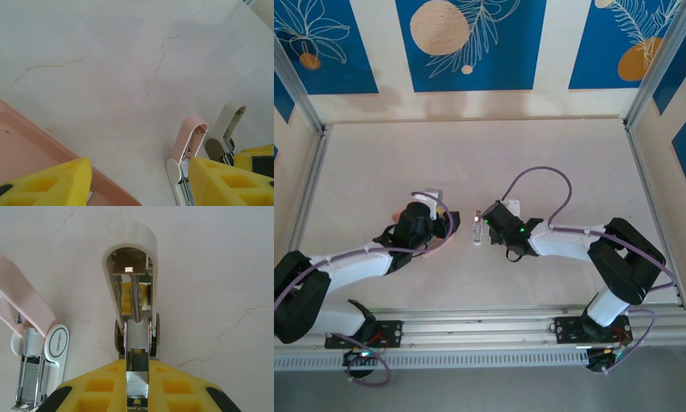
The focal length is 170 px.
Question: distance from camera to the staples at [30, 380]? Report lengths in inches. Tell me briefly.
Answer: About 4.4 in.

Question: The spot at [187, 249] from the staples at [30, 380], distance? Report lengths in inches. Tell me briefly.
Answer: About 5.7 in apart.

Question: Looking at this photo, is the spot at [176, 379] or the spot at [231, 398] farther from where the picture was taken? Tell me briefly.
Answer: That's the spot at [231, 398].

Question: Give the depth of the spot at [96, 221] relative to the camera. Report lengths in inches. Tell me briefly.
Answer: The camera is 5.7 in from the spot at [96, 221].

Question: How far from the camera would you say the spot at [179, 330] is? Report lengths in inches. Tell me briefly.
Answer: 4.8 in, roughly.

